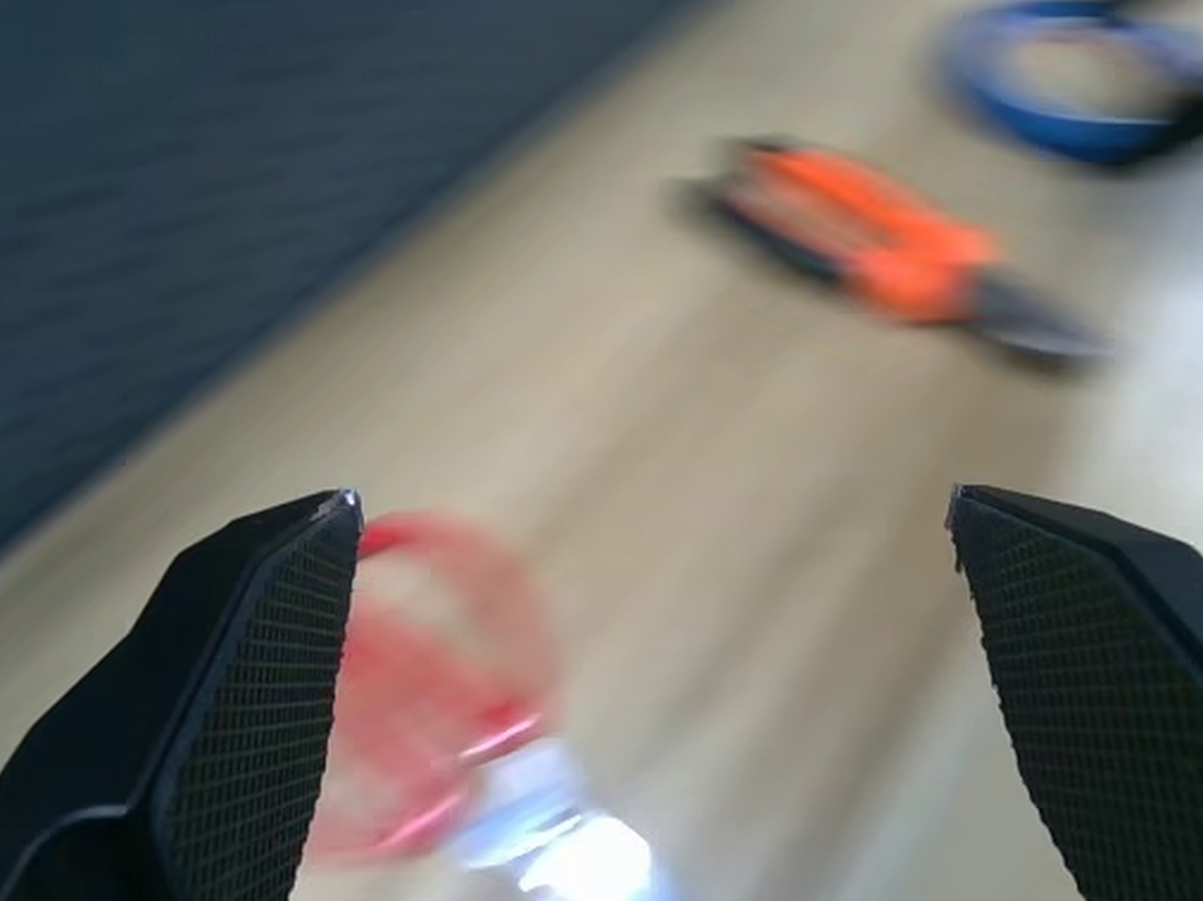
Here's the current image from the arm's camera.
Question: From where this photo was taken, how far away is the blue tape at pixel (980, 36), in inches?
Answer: approx. 17.2 in

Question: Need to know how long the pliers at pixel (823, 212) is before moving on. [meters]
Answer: approx. 0.153 m

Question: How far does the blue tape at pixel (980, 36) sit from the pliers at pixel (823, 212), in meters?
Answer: approx. 0.159 m

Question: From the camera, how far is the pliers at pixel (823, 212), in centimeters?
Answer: approx. 36.0 cm

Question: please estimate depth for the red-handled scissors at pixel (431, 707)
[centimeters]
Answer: approx. 24.8 cm

